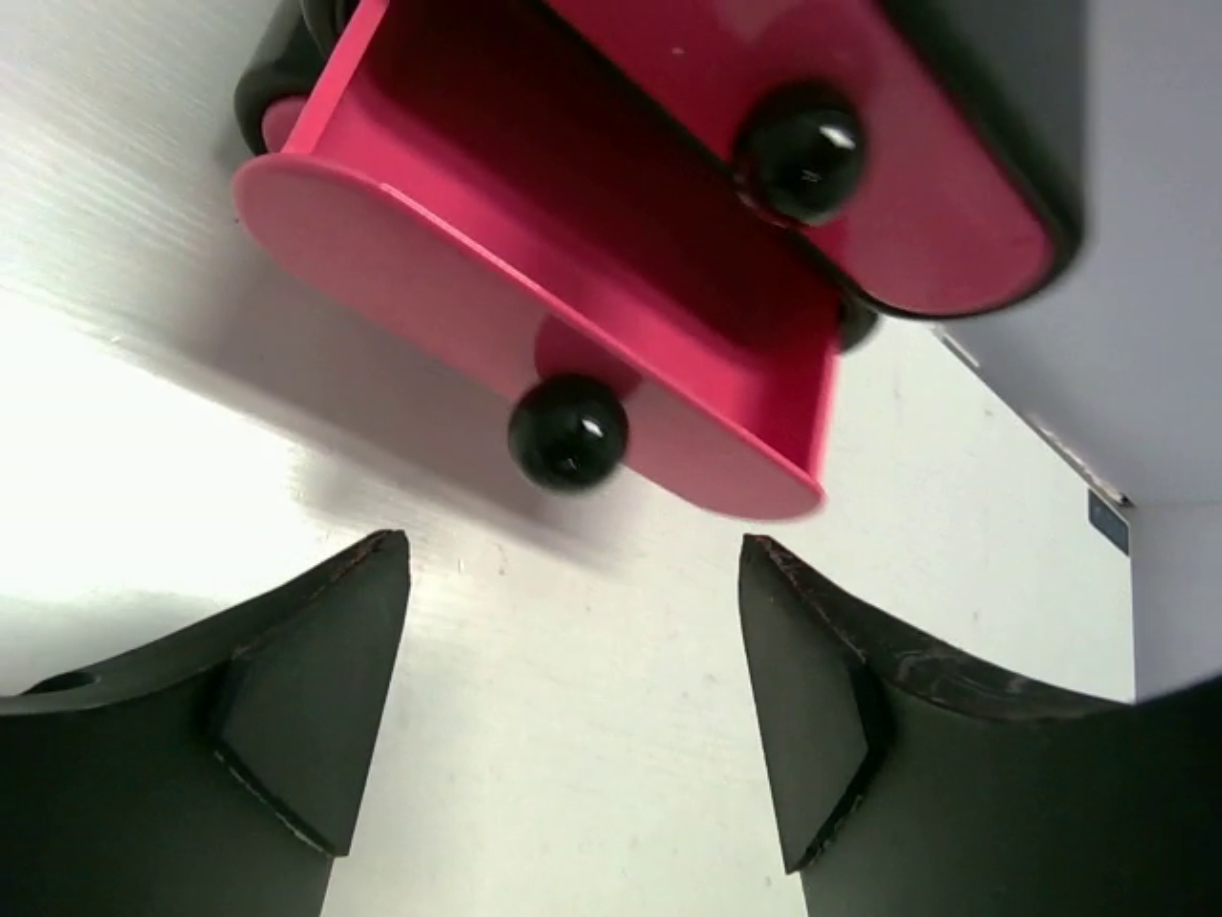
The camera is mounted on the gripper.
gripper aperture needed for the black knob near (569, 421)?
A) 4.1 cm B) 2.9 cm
B)
